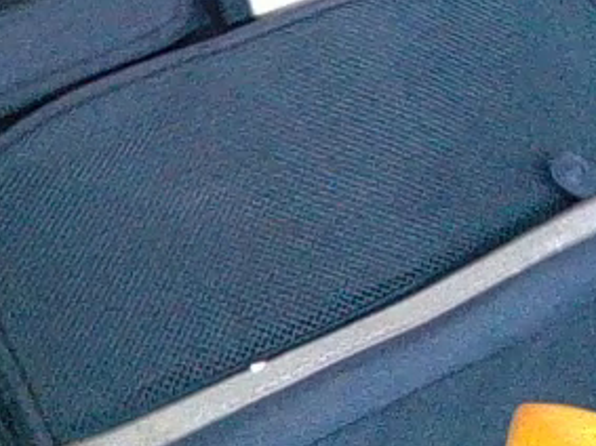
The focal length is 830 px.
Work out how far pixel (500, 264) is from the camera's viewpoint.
26.4 cm
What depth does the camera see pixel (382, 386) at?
24.6 cm
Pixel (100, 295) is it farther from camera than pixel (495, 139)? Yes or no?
No
